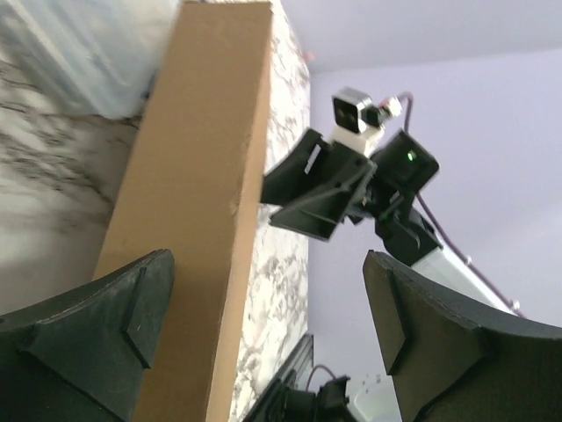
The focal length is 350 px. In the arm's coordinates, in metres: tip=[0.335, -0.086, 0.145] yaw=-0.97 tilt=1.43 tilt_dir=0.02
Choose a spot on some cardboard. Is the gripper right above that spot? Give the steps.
Cardboard: at (188, 201)
Going straight down, the gripper lands at: (194, 258)
Error right in the picture ~ 0.008 m
Error up in the picture ~ 0.027 m
Picture right, in the arm's axes = (cos(yaw), sin(yaw)) = (cos(-0.97), sin(-0.97)) = (0.565, -0.825)
Picture up, in the arm's axes = (-sin(yaw), cos(yaw)) = (0.825, 0.565)
Move = error right * picture right + error up * picture up = 0.008 * (0.565, -0.825) + 0.027 * (0.825, 0.565) = (0.027, 0.009) m
Goal = tip + move = (0.335, -0.086) + (0.027, 0.009) = (0.362, -0.077) m
Distance to move = sqrt(0.027**2 + 0.009**2) = 0.028 m
Lined up (within 0.02 m)? 0.028 >= 0.02, so no
